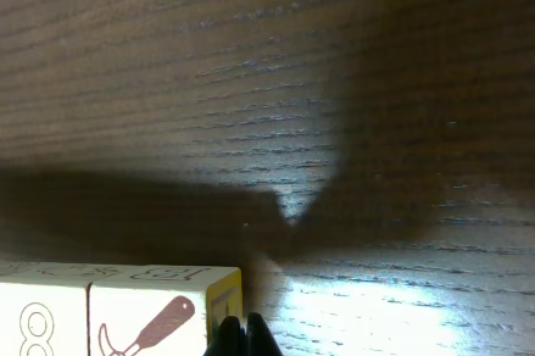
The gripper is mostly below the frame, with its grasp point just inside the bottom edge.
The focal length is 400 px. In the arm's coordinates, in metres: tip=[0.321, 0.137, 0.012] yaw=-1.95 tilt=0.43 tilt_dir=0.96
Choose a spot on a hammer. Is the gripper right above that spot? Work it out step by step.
Hammer: at (178, 312)
Going straight down, the gripper lands at: (265, 299)
Gap right in the image ≈ -0.010 m
Gap up in the image ≈ 0.011 m (as if seen from straight overhead; perspective puts the point's pixel below the landing spot)
Image right, in the arm's axes = (cos(yaw), sin(yaw)) = (cos(-1.95), sin(-1.95)) = (-0.370, -0.929)
Image up, in the arm's axes = (-sin(yaw), cos(yaw)) = (0.929, -0.370)
Move = gap right × image right + gap up × image up = -0.010 × (-0.370, -0.929) + 0.011 × (0.929, -0.370) = (0.014, 0.005) m
New position = tip + move = (0.321, 0.137) + (0.014, 0.005) = (0.335, 0.142) m
Distance to move = √(0.014² + 0.005²) = 0.015 m
Lined up (within 0.02 m)? 0.015 < 0.02, so yes
